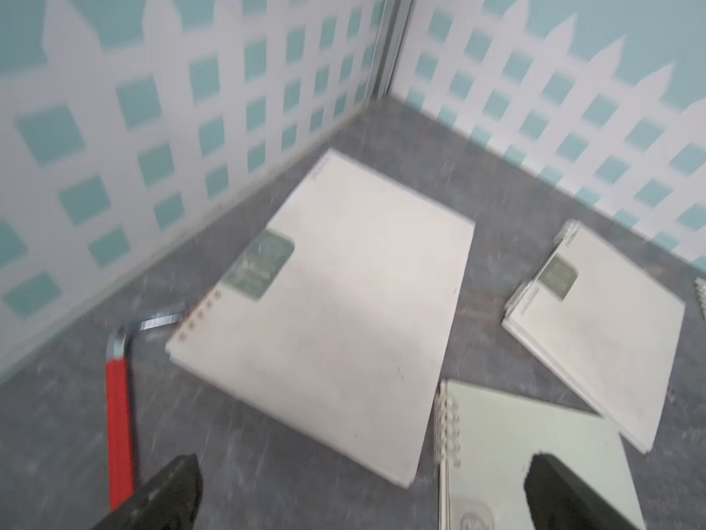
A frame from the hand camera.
tool tip to the notebook located at <318, 331> along axis (inches)	6.1
hand lateral shift for the notebook located at <318, 331> (inches; positive means right)	-1.2
